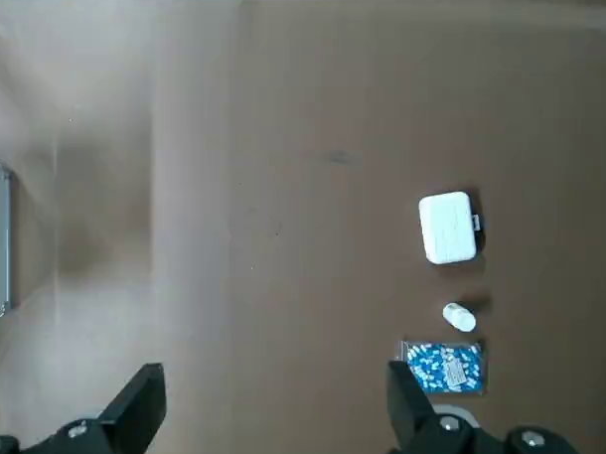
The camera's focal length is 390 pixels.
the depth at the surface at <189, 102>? 62.8 cm
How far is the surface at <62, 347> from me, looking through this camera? 64.6 cm
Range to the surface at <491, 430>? 64.8 cm
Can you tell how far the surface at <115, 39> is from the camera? 62.5 cm
